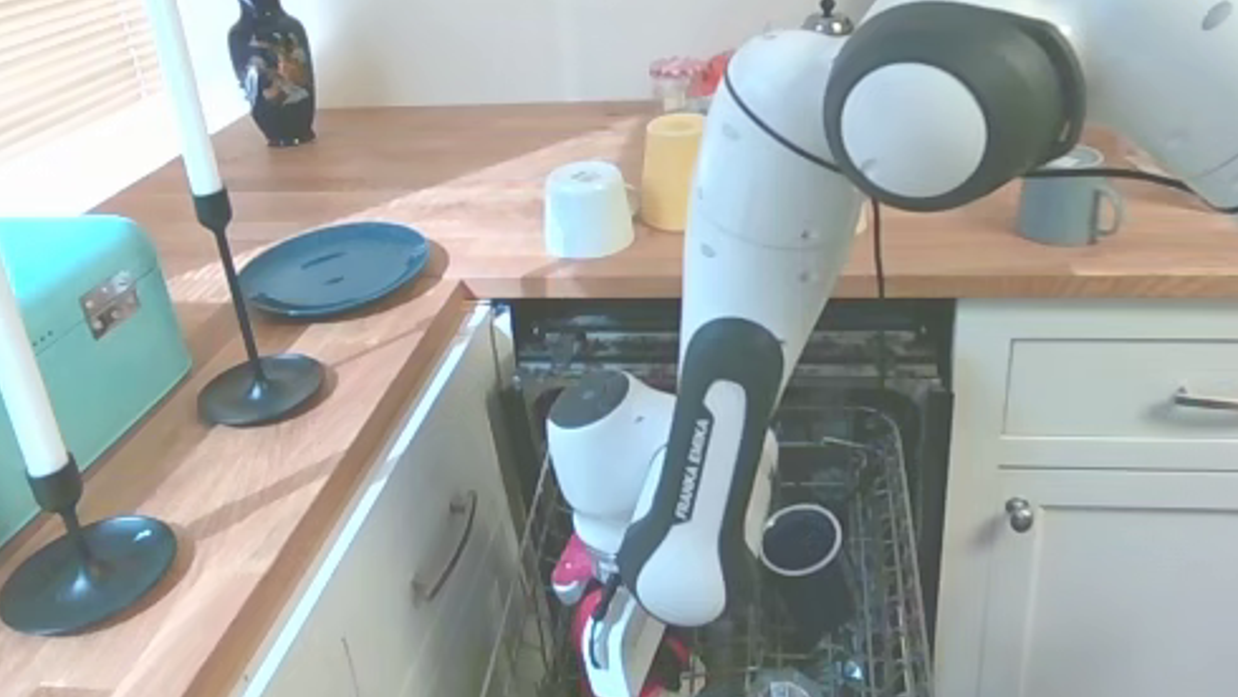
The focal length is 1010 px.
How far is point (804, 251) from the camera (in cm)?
63.5
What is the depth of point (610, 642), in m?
0.806
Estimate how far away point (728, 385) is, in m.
0.645
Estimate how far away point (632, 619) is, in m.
0.843
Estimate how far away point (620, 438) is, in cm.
77.4
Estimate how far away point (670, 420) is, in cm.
78.0
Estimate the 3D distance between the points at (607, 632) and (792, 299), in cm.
35.1
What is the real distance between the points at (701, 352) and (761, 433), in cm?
6.6
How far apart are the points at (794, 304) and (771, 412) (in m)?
0.072
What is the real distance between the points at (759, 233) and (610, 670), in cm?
40.9
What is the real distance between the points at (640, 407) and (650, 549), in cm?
11.4
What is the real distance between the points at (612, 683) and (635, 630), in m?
0.047
